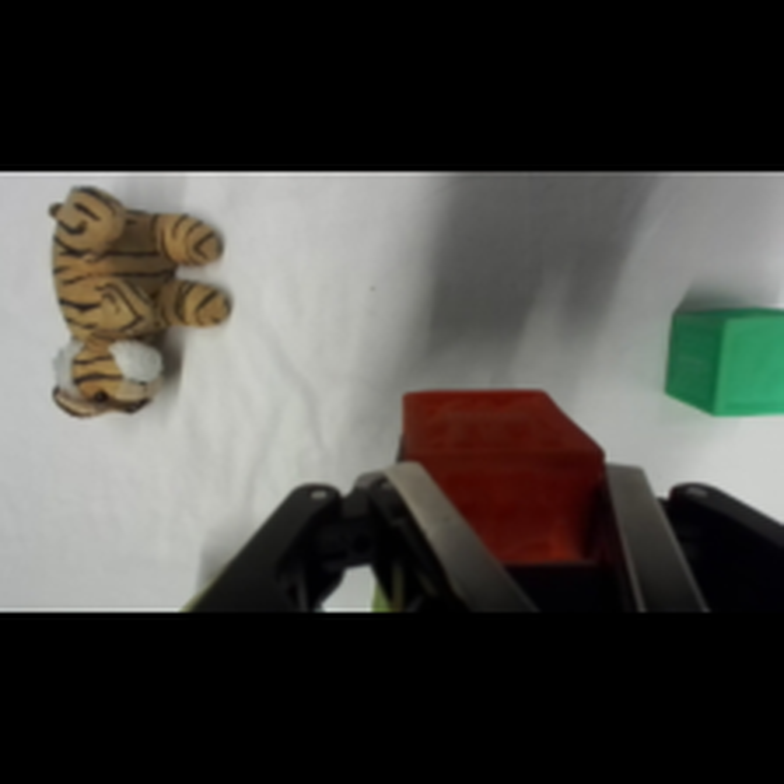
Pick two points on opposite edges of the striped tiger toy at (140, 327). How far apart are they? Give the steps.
Real size ~ 12.1 cm
Endpoints: (139, 210), (142, 406)
Size in pixels = sqrt((142 - 139)**2 + (406 - 210)**2) = 196 px
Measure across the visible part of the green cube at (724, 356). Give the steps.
Real size ~ 5.7 cm
Endpoints: (724, 313), (724, 414)
Size in pixels = 414 - 313 = 101 px
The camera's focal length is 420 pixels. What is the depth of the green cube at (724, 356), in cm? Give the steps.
Depth = focal length * real size / size in pixels = 420 * 5.7 / 101 = 23.7 cm
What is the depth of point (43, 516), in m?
0.347
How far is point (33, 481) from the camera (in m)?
0.339
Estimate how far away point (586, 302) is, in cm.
27.9
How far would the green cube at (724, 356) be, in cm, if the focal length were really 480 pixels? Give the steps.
Depth = focal length * real size / size in pixels = 480 * 5.7 / 101 = 27.1 cm
